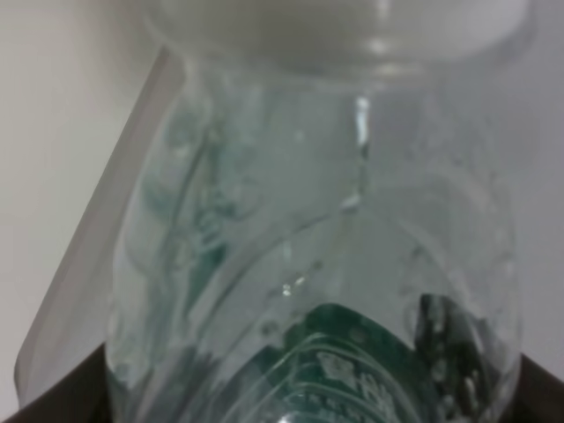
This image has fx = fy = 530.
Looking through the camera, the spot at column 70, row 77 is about 23 cm away.
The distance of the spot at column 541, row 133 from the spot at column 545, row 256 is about 6 cm.
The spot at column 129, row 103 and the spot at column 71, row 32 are 5 cm apart.
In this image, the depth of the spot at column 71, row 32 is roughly 22 cm.
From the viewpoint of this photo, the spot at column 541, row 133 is 24 cm away.
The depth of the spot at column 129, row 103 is 26 cm.
